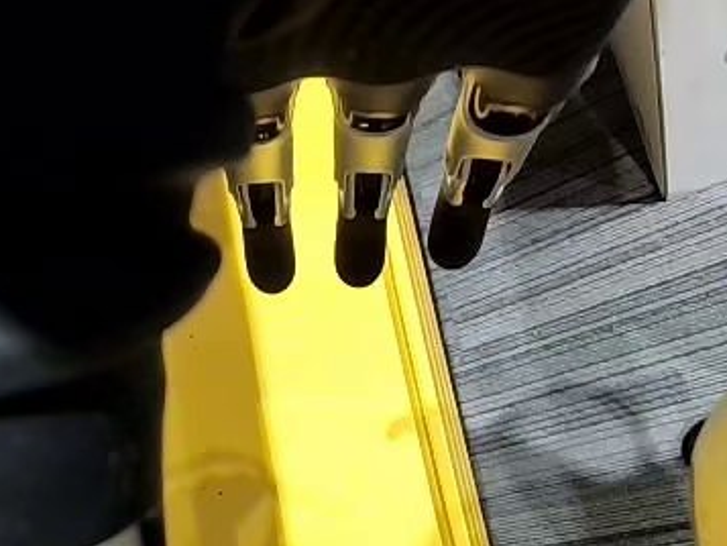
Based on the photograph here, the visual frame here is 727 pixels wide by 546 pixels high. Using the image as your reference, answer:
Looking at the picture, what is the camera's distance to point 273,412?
447 mm

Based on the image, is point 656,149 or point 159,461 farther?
point 656,149

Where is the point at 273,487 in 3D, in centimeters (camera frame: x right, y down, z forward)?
(-6.7, 16.0, 43.2)

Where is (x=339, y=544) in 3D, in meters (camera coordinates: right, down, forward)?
(-0.016, 0.186, 0.393)

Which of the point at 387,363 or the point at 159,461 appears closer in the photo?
the point at 159,461

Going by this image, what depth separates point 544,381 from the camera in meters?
0.557

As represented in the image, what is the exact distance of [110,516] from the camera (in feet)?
0.194

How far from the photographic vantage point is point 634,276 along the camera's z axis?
54.6cm

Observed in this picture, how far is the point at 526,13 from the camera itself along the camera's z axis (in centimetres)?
6.8

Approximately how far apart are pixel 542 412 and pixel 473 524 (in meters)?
0.170

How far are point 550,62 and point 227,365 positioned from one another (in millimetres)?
413

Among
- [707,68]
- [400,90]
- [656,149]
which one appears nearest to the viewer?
[400,90]

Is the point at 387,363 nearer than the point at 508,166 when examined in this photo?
No

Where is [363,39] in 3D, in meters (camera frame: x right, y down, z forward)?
(0.000, -0.023, 0.067)

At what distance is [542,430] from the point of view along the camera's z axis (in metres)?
0.546

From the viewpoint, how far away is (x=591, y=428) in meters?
0.530

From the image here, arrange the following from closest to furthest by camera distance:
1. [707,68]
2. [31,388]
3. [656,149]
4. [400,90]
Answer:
[31,388]
[400,90]
[707,68]
[656,149]

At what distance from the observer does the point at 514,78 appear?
0.097 m

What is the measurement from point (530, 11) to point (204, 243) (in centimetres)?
4.0

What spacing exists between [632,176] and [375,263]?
0.462 meters

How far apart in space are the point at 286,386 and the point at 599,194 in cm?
33.1

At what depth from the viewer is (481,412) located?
0.575 metres
